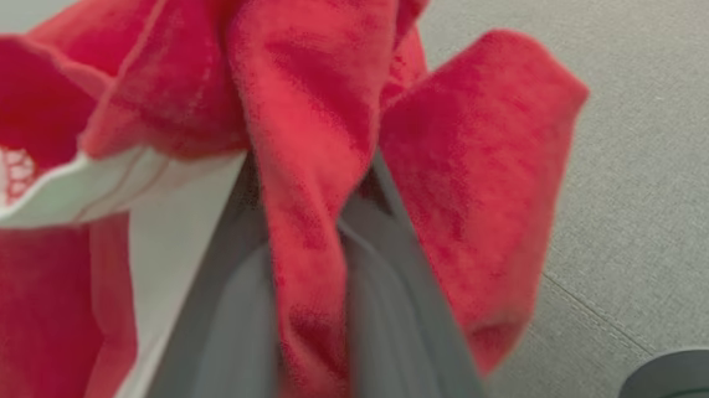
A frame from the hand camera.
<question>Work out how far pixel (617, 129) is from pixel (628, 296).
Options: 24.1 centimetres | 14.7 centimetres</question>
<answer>14.7 centimetres</answer>
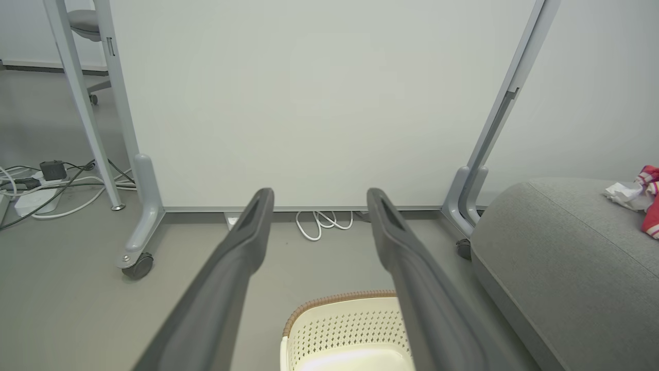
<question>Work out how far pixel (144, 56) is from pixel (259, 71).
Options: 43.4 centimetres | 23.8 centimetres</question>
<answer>23.8 centimetres</answer>
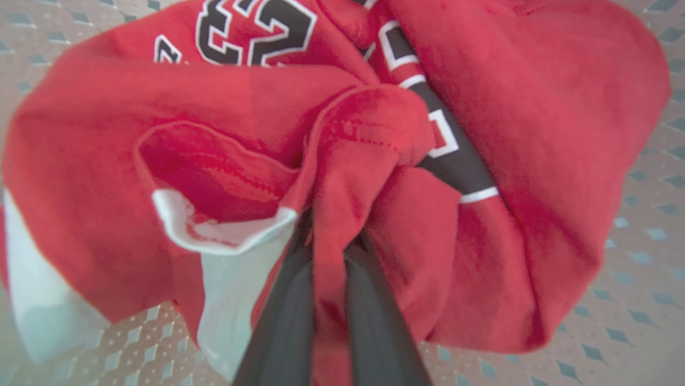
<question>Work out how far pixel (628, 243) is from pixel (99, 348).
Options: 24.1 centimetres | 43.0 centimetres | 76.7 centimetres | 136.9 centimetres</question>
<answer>24.1 centimetres</answer>
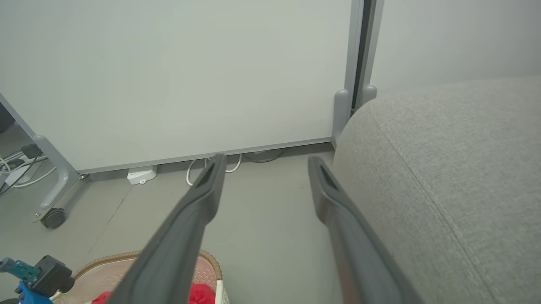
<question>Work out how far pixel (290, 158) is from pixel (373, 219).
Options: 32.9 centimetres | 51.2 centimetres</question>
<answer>51.2 centimetres</answer>
